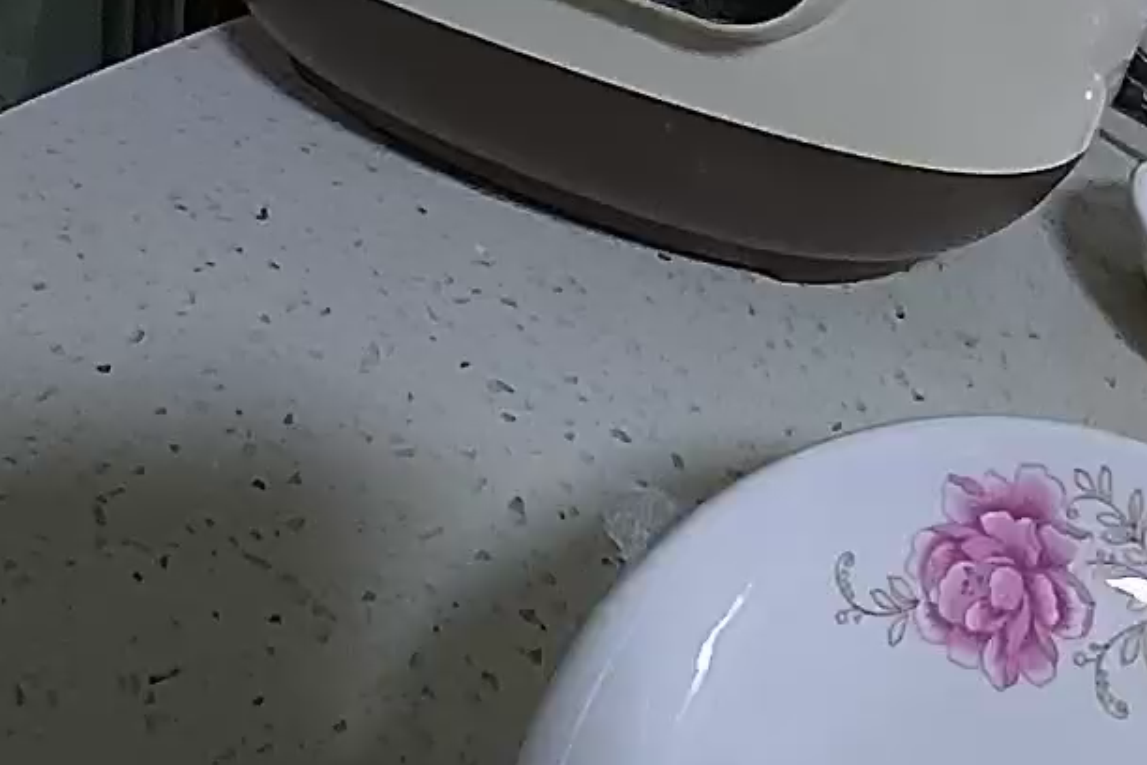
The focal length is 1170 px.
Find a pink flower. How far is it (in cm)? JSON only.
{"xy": [1005, 602], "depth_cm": 15.7}
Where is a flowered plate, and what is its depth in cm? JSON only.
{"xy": [1099, 720], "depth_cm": 15.7}
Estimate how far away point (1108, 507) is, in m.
0.161
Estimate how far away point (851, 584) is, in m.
0.147
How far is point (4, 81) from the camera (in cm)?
56.2
